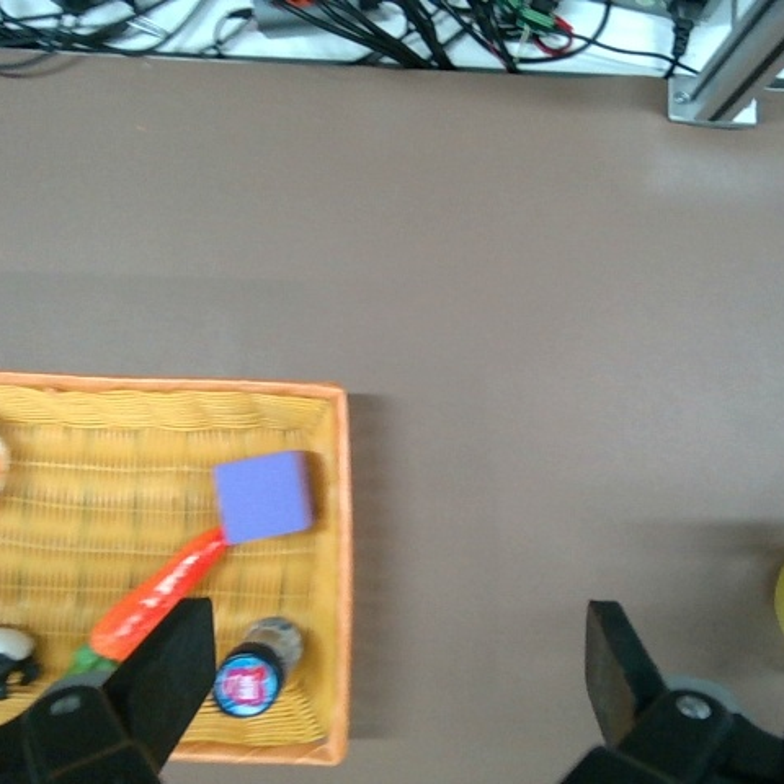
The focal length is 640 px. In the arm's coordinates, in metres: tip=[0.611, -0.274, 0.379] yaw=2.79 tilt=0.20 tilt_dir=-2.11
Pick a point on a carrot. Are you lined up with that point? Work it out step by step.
Carrot: pixel (124, 628)
Going straight down, the gripper lands at: (413, 518)
Offset right in the picture ≈ -0.224 m
Offset up in the picture ≈ -0.077 m
Picture right, in the arm's axes = (cos(yaw), sin(yaw)) = (cos(2.79), sin(2.79)) = (-0.939, 0.344)
Picture up, in the arm's axes = (-sin(yaw), cos(yaw)) = (-0.344, -0.939)
Move = offset right * picture right + offset up * picture up = -0.224 * (-0.939, 0.344) + (-0.077) * (-0.344, -0.939) = (0.237, -0.005) m
Target = tip + move = (0.611, -0.274) + (0.237, -0.005) = (0.848, -0.279) m
Length of the move = sqrt(0.237^2 + (-0.005)^2) = 0.237 m
Lined up (within 0.02 m)? 0.237 >= 0.02, so no
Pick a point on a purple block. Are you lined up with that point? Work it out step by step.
Purple block: pixel (262, 490)
Going straight down, the gripper lands at: (413, 518)
Offset right in the picture ≈ -0.113 m
Offset up in the picture ≈ 0.028 m
Picture right, in the arm's axes = (cos(yaw), sin(yaw)) = (cos(2.79), sin(2.79)) = (-0.939, 0.344)
Picture up, in the arm's axes = (-sin(yaw), cos(yaw)) = (-0.344, -0.939)
Move = offset right * picture right + offset up * picture up = -0.113 * (-0.939, 0.344) + 0.028 * (-0.344, -0.939) = (0.096, -0.065) m
Target = tip + move = (0.611, -0.274) + (0.096, -0.065) = (0.707, -0.339) m
Length of the move = sqrt(0.096^2 + (-0.065)^2) = 0.116 m
Lined up (within 0.02 m)? 0.116 >= 0.02, so no
